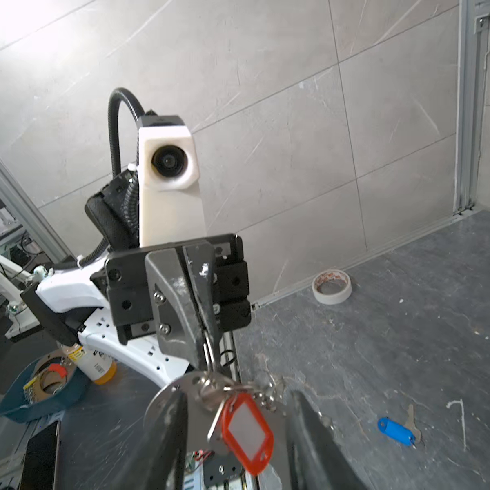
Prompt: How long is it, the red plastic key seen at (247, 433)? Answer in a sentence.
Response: The span of the red plastic key seen at (247, 433) along its longest direction is 1.3 inches.

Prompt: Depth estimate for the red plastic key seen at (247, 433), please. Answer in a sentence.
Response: In this image, the depth of the red plastic key seen at (247, 433) is roughly 4.7 inches.

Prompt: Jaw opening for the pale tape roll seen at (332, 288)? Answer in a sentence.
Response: A gripper closing on the pale tape roll seen at (332, 288) needs an opening of about 3.8 inches.

